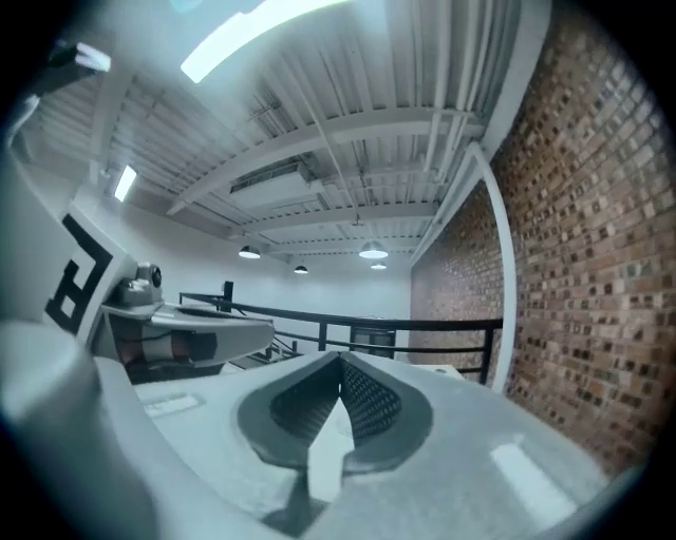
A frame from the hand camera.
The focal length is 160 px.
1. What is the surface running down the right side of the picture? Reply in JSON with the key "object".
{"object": "brick wall"}
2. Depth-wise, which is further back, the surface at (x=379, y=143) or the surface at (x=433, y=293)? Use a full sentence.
For the surface at (x=379, y=143) versus the surface at (x=433, y=293), the deeper object is the surface at (x=433, y=293).
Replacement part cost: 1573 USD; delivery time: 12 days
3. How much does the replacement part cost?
The replacement part costs 1573 USD.
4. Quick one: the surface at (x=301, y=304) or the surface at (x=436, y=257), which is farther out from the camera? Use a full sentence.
Depth comparison of the surface at (x=436, y=257) and the surface at (x=301, y=304): the farther is the surface at (x=301, y=304).
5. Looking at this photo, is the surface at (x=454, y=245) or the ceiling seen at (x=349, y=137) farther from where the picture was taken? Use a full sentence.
When the surface at (x=454, y=245) and the ceiling seen at (x=349, y=137) are compared by camera distance, the farther is the surface at (x=454, y=245).
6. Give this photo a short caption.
Robot gripper in a brick-walled industrial room
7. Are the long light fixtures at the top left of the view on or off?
Switched on
